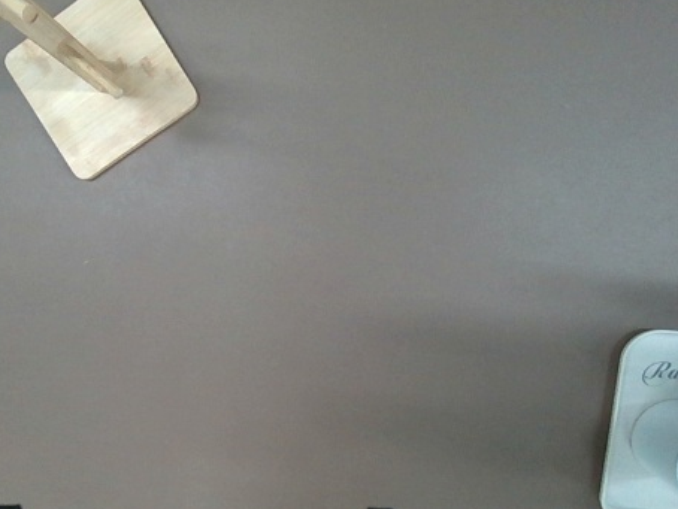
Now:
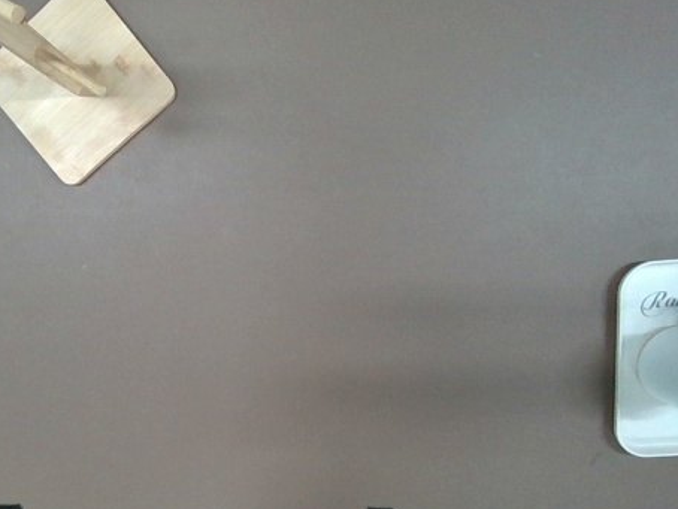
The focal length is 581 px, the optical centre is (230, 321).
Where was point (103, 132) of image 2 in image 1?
[121, 130]
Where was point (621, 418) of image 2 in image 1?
[608, 485]
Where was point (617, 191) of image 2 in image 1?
[633, 254]
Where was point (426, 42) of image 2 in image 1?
[456, 79]
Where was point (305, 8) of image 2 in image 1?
[338, 31]
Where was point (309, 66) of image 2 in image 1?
[335, 89]
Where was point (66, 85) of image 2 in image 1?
[88, 81]
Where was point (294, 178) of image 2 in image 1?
[306, 200]
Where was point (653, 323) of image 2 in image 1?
[653, 392]
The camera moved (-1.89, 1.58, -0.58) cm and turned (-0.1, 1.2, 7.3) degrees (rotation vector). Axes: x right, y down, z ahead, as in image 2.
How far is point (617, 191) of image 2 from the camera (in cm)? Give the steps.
Match in image 1: (633, 254)
Lens distortion: small
With the camera's turn undone = (633, 254) rotated by (0.1, -1.2, -7.3) degrees = (604, 205)
Shift in y = 205 − 191 = 14 px
Pixels from centre = 205 − 321 = -116 px
Depth = (focal length × move down − pixels from centre × move ahead) / shift = (581 × 1.58 − (-116) × (-0.58)) / 14 = (917.98 − 67.28) / 14 = 850.7 / 14 = 60.8 cm
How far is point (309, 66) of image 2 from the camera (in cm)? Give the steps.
Match in image 1: (335, 89)
Lens distortion: small
With the camera's turn undone = (335, 89) rotated by (0.1, -1.2, -7.3) degrees = (292, 78)
Shift in x = 292 − 309 = -17 px
Pixels from centre = 292 − 230 = 62 px
Depth = (focal length × move right − pixels from centre × move ahead) / shift = (581 × (-1.89) − 62 × (-0.58)) / (-17) = (-1098.09 − (-35.96)) / (-17) = -1062.13 / (-17) = 62.5 cm
